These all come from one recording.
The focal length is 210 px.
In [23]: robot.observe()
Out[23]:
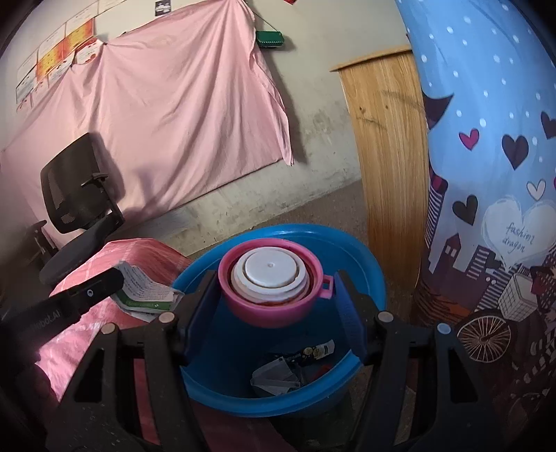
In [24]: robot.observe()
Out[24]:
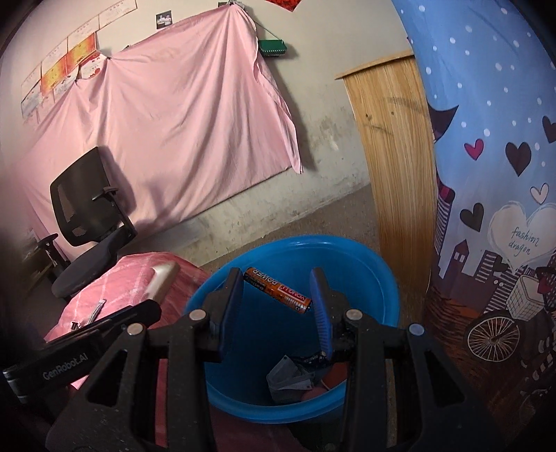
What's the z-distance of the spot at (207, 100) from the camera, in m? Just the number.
0.955

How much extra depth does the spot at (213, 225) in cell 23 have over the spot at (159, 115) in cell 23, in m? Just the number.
0.367

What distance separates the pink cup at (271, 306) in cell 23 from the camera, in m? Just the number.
0.101

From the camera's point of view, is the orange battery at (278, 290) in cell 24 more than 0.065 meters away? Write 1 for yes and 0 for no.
1

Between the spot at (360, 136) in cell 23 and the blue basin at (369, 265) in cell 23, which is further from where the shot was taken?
spot at (360, 136) in cell 23

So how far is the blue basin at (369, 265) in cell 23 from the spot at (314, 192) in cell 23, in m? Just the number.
1.229

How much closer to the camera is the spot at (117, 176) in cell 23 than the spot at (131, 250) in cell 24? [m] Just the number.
0.204

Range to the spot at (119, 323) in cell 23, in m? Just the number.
0.168

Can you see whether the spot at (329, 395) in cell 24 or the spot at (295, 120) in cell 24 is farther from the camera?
spot at (295, 120) in cell 24

